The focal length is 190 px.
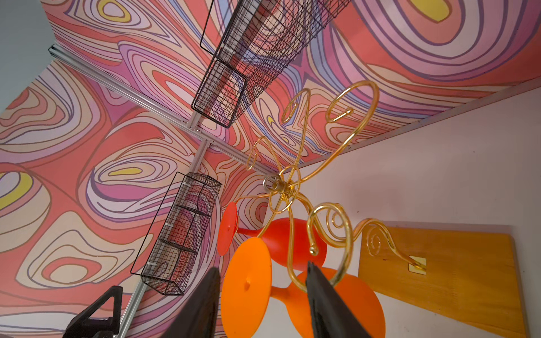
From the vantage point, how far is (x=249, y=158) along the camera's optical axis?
923 mm

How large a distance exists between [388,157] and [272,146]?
0.43m

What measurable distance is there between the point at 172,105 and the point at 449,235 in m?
0.87

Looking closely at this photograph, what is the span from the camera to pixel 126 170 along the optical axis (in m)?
0.69

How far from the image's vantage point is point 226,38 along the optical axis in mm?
402

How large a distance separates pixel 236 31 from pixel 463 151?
0.50 m

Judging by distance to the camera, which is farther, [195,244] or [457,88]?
[195,244]

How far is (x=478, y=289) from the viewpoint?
0.27 meters

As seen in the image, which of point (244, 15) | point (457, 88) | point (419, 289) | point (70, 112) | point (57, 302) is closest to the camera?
point (419, 289)

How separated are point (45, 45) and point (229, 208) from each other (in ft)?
2.82

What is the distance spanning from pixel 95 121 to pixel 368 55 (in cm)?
87.0

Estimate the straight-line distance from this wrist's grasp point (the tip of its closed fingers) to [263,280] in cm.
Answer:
7.0

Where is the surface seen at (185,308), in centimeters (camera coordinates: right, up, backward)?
(-2.7, -4.7, -6.8)

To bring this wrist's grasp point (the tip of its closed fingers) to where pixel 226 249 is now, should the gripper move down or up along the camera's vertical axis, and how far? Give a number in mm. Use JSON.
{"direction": "down", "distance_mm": 57}

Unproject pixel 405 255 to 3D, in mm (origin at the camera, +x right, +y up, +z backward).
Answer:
(240, -135, -315)

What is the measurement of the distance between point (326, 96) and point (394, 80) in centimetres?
15.3

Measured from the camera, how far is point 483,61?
342 mm

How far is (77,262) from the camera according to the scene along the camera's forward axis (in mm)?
587

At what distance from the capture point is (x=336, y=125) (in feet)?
1.93

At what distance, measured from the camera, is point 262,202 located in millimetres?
960

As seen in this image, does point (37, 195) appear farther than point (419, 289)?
Yes

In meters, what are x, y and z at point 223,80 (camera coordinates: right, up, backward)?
(-0.115, 0.248, -0.568)

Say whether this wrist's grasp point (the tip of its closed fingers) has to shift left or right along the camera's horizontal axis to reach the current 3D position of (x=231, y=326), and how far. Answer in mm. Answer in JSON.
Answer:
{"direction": "left", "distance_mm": 26}

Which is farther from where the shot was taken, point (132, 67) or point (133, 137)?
point (133, 137)

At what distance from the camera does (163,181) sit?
2.448 feet

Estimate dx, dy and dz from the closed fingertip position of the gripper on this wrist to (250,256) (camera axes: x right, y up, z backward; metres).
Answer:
(-0.011, -0.029, -0.089)

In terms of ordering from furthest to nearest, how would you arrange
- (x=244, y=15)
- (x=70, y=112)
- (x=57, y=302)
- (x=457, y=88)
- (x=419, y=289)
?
(x=70, y=112) > (x=57, y=302) > (x=457, y=88) > (x=244, y=15) > (x=419, y=289)
